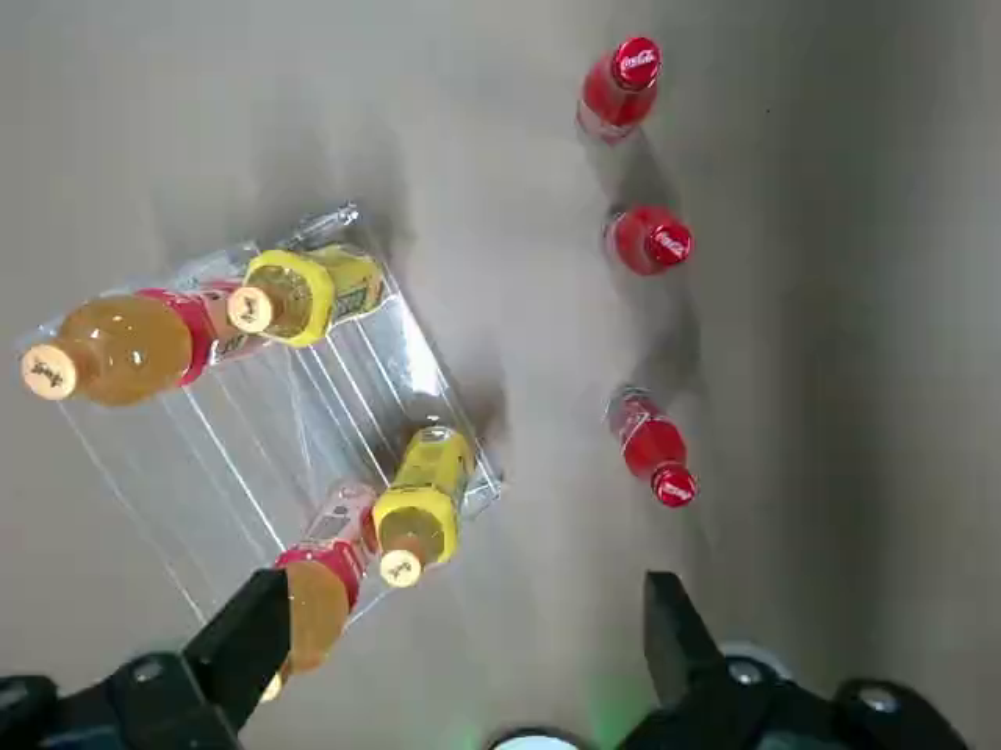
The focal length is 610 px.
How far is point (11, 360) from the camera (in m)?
0.620
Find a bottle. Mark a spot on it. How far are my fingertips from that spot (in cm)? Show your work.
Where the fingertips would meet: pixel (471, 580), depth: about 15.6 cm
Bottle: pixel (415, 514), depth: about 44.1 cm
Forward = object depth - fingertip depth = 44.1 - 15.6 = 28.5 cm
Right of the fingertips: about -5.6 cm
Down from the fingertips: about 4.5 cm
Total distance = sqrt(forward^2 + right^2 + down^2) = sqrt(28.5^2 + (-5.6)^2 + 4.5^2) = 29.4 cm
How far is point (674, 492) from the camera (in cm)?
41.9
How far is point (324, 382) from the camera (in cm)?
60.8
